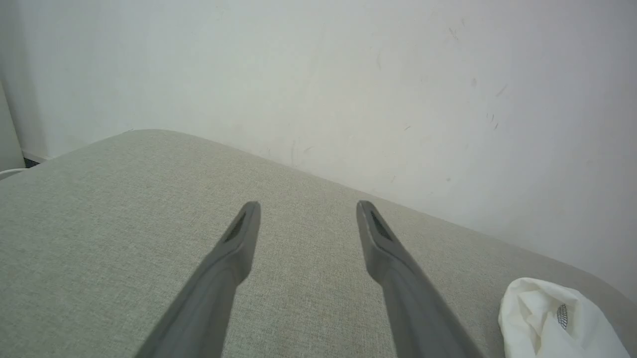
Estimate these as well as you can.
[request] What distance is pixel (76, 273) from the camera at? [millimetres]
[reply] I'd estimate 186 mm.
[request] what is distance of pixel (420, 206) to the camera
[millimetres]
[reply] Approximately 645 mm.
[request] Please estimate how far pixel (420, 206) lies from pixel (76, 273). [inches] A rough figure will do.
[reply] Looks like 26 in.
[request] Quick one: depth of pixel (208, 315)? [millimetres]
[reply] The camera is 57 mm from pixel (208, 315).
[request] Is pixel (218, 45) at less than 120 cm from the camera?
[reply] Yes.
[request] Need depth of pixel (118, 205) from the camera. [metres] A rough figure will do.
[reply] Close to 0.26 m.
